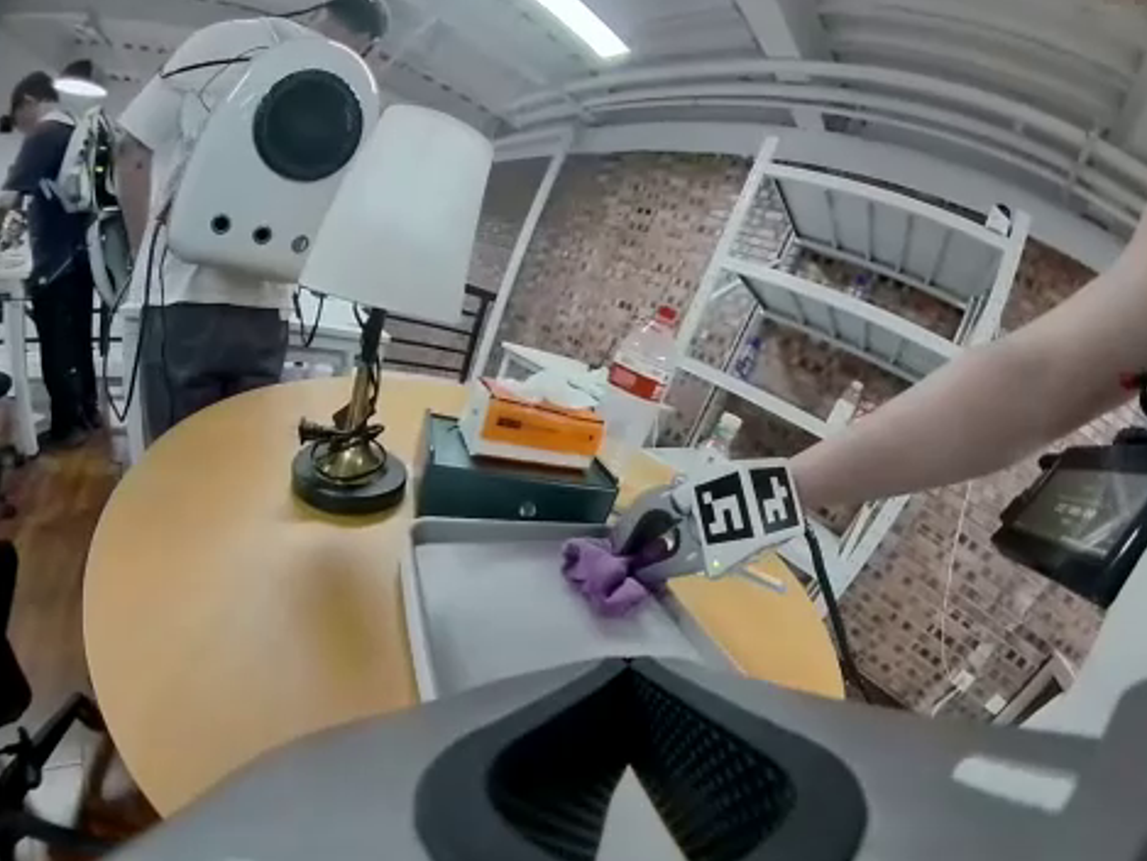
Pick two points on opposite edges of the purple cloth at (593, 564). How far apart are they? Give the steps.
True size ~ 10.1 cm
Edges: (571, 540), (632, 607)
Size in pixels = sqrt((632 - 571)**2 + (607 - 540)**2) = 91 px
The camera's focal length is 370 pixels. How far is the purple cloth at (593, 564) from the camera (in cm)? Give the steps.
Depth = focal length * true size / size in pixels = 370 * 10.1 / 91 = 41.1 cm
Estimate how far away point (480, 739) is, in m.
0.062
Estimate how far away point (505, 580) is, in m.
0.375
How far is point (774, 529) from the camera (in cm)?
27.0
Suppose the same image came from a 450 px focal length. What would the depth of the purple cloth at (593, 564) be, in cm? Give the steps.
Depth = focal length * true size / size in pixels = 450 * 10.1 / 91 = 49.9 cm
